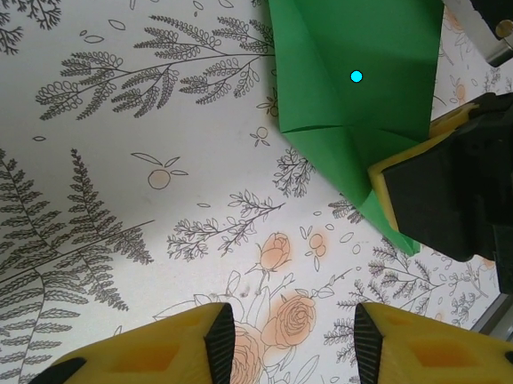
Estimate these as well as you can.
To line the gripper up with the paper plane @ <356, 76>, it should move 0.03 m right and 0.05 m up.
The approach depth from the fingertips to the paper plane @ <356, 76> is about 0.11 m.
